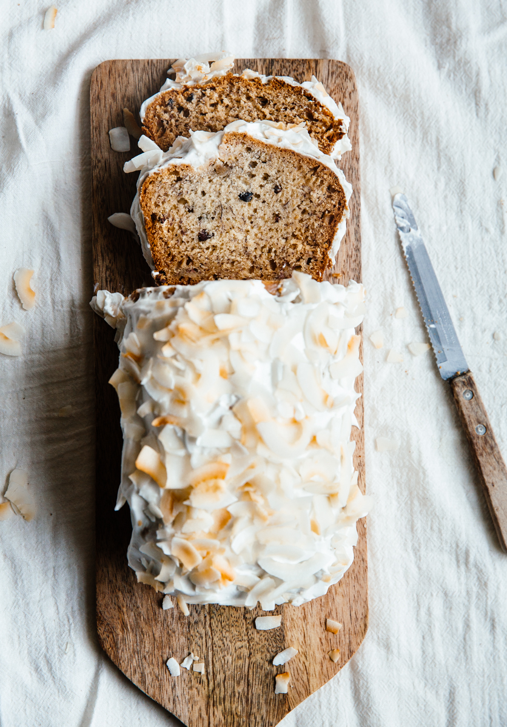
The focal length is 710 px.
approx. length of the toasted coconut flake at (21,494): 2.8 centimeters.
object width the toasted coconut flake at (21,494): 1.2 centimeters.
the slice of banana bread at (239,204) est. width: 10.7 centimeters.
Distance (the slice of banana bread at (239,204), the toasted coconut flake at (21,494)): 18.8 centimeters.
